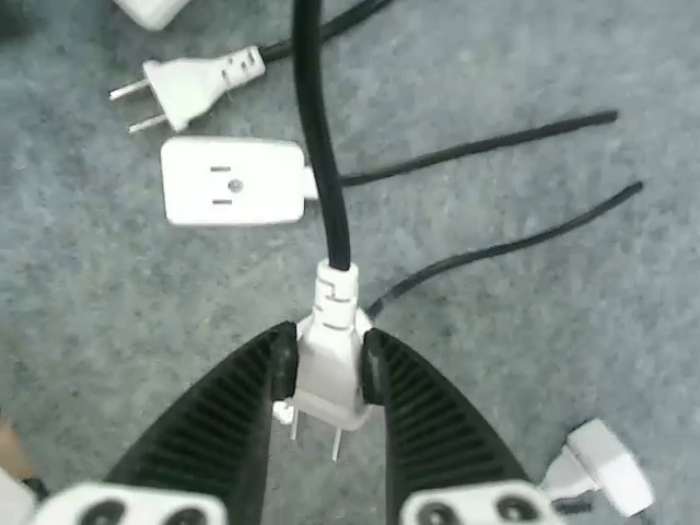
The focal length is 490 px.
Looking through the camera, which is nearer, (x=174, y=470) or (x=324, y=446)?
(x=174, y=470)

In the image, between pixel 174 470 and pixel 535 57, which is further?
pixel 535 57

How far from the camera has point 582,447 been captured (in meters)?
0.245

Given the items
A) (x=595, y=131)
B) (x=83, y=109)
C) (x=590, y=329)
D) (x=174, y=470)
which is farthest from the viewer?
(x=590, y=329)

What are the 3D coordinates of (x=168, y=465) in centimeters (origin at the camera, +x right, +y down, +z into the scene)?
(-3.1, 3.3, 8.0)

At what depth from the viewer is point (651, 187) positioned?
0.216 metres

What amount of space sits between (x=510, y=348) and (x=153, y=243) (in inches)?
6.49

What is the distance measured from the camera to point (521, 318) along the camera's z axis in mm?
228

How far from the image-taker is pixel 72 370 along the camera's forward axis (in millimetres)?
211

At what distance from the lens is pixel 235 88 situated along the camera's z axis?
186 millimetres

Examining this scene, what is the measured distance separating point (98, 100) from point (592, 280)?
0.709ft

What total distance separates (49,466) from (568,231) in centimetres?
25.6

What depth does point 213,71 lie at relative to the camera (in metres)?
0.176

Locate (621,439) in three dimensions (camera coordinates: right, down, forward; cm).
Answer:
(13.8, 9.3, 26.1)

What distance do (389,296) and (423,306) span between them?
1.6cm

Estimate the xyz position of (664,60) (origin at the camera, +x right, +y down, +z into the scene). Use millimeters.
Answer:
(123, -82, 199)

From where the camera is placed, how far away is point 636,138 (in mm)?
208

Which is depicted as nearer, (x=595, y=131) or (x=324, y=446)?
(x=595, y=131)

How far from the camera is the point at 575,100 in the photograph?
0.198 m

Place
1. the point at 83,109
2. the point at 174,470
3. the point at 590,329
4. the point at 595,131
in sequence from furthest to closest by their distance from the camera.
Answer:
1. the point at 590,329
2. the point at 595,131
3. the point at 83,109
4. the point at 174,470

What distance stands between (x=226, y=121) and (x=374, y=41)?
63 mm

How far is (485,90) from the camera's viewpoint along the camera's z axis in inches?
7.51

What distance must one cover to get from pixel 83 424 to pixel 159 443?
169 mm
